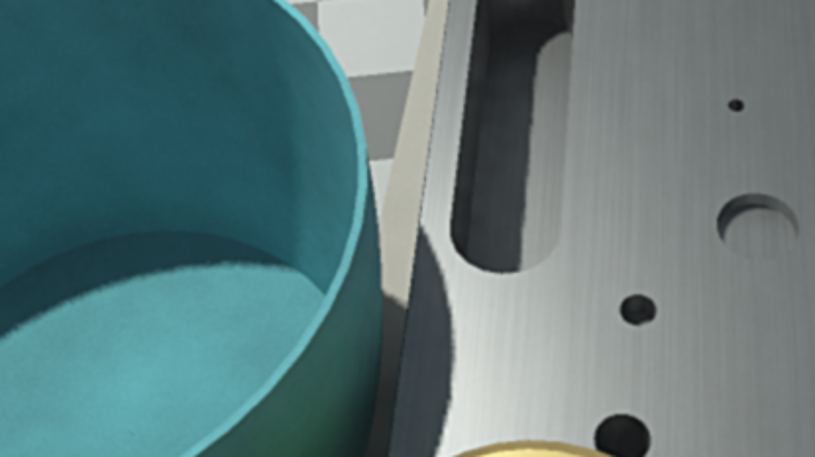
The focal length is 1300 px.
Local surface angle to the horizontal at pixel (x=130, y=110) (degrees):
83
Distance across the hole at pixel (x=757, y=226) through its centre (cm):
2.1
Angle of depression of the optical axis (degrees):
55
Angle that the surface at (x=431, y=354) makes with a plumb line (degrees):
90
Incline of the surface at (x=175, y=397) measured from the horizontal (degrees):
0
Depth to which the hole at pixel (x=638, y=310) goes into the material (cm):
0.8
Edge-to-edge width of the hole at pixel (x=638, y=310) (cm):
0.9
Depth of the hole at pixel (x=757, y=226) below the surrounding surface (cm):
0.5
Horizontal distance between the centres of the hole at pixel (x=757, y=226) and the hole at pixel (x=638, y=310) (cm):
4.0
